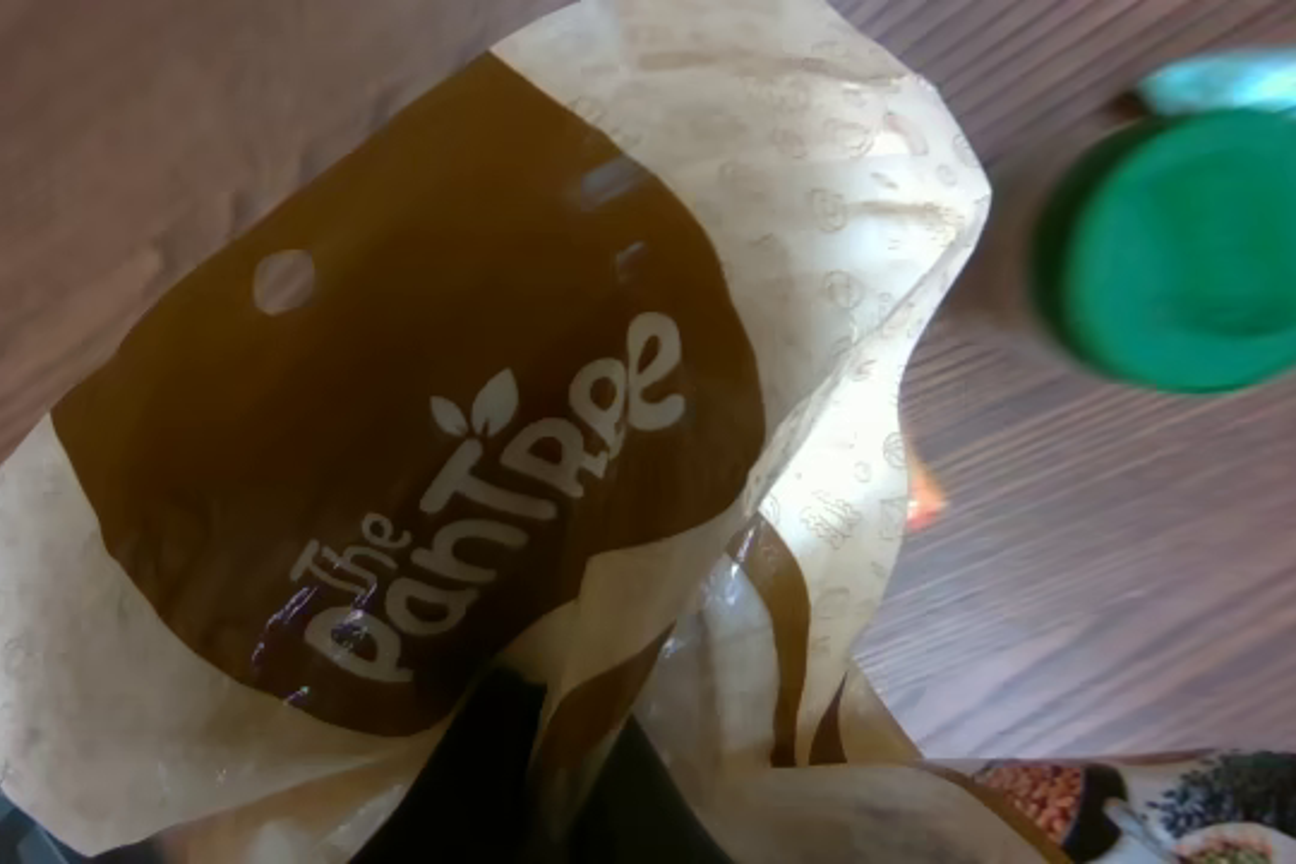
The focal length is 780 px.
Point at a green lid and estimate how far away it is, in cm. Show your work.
Position in the image: (1174, 224)
Edge pixels: (1171, 121), (1171, 390)
Apparent size = 390 - 121 = 269 px
Actual size: about 6.0 cm
Distance = focal length * actual size / apparent size = 780 * 6.0 / 269 = 17.4 cm
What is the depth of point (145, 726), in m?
0.080
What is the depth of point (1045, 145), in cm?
24.5
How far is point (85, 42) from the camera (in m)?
0.268
